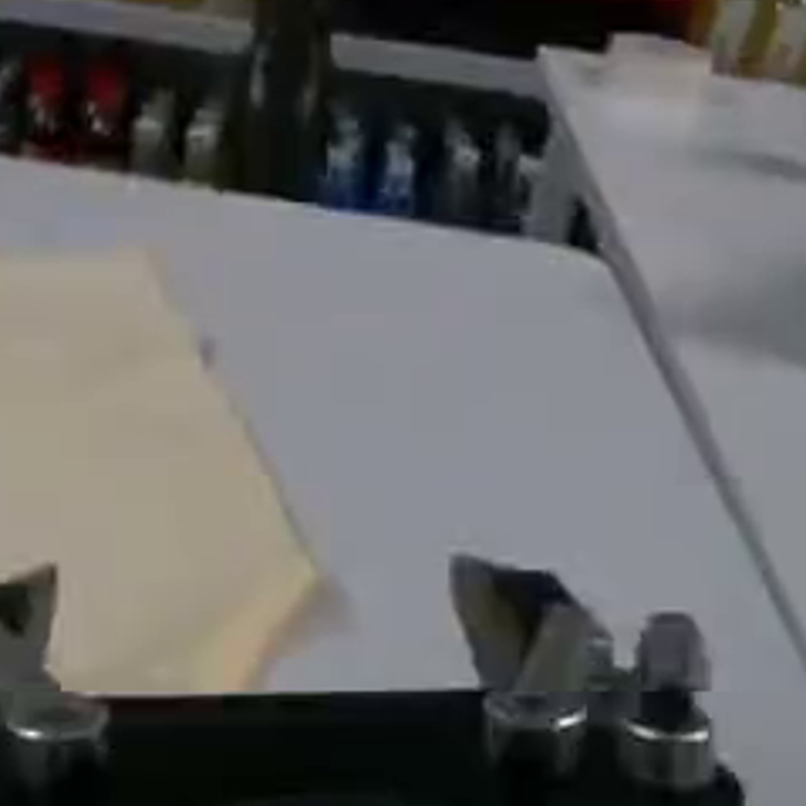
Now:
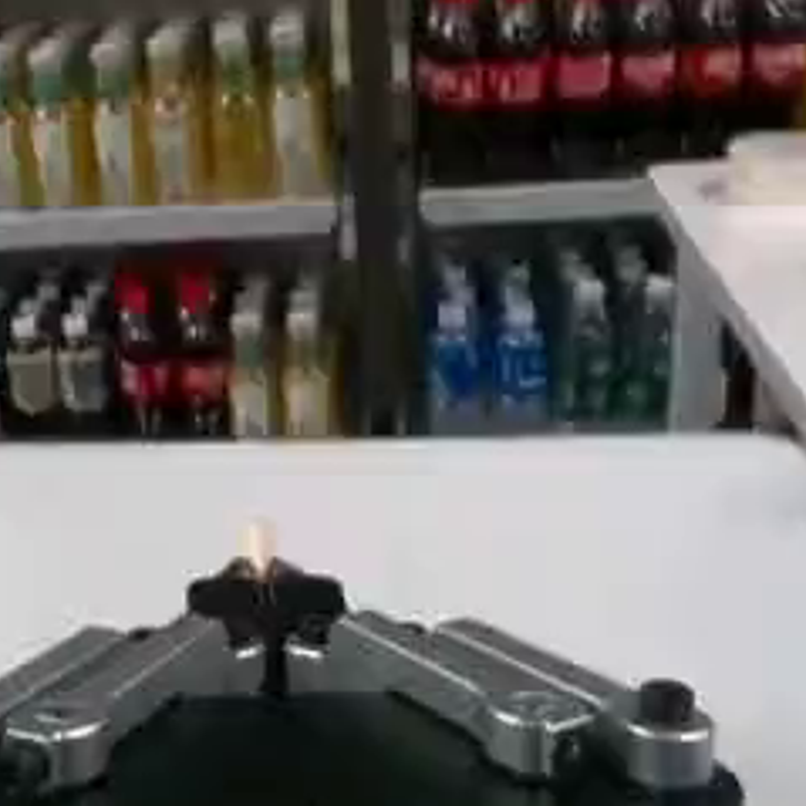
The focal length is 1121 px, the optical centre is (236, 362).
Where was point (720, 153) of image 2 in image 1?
[601, 46]
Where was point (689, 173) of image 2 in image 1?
[573, 59]
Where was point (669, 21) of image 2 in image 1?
out of view
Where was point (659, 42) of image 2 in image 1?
out of view
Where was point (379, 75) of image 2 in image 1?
out of view
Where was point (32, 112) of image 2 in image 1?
out of view
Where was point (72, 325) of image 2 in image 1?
out of view
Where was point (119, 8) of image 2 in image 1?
out of view
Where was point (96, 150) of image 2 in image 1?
out of view
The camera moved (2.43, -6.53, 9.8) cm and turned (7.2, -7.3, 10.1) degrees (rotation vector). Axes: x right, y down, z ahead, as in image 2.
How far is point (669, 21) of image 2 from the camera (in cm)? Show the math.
Match in image 1: out of view, so can't triangulate
Estimated depth ≈ 122.4 cm
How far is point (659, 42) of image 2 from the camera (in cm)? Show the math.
Match in image 1: out of view, so can't triangulate
Estimated depth ≈ 122.5 cm
